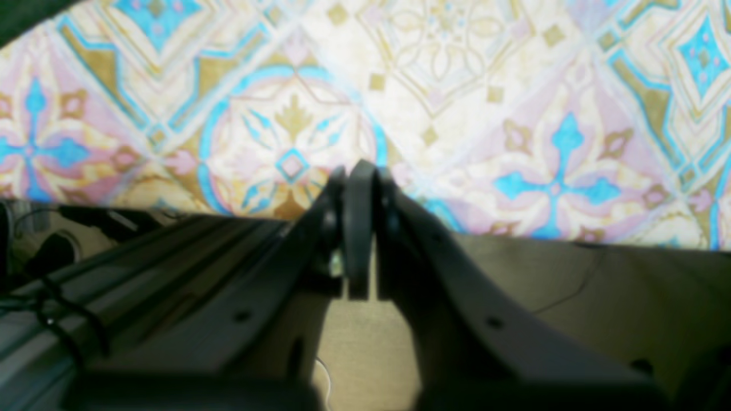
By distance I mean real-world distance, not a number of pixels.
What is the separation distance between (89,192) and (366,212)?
0.145m

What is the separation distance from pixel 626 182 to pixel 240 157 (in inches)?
7.20

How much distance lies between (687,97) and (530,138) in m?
0.073

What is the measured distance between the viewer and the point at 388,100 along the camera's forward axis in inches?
5.54

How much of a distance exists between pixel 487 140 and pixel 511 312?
0.102 meters

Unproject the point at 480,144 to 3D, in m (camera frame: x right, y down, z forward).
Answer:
(0.053, -0.028, 0.144)

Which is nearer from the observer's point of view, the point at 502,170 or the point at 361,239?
the point at 361,239

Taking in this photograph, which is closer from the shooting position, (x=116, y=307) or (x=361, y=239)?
(x=361, y=239)

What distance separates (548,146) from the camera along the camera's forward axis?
0.144 metres

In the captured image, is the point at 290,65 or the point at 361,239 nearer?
the point at 361,239

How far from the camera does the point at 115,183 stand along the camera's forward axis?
0.488 feet

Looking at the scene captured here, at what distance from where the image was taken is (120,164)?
0.147 metres

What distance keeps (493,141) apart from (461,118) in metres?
0.018

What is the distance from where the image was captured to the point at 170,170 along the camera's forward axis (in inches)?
5.82

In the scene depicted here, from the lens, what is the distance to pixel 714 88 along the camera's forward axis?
5.47 inches

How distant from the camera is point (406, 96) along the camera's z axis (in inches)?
5.52

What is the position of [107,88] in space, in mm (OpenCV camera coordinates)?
(-117, -53, 140)

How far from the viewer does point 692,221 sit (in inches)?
5.97

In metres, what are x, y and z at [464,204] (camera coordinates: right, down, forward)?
(0.047, -0.001, 0.149)

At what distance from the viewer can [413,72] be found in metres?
0.138

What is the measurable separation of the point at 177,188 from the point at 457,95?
13.8 cm
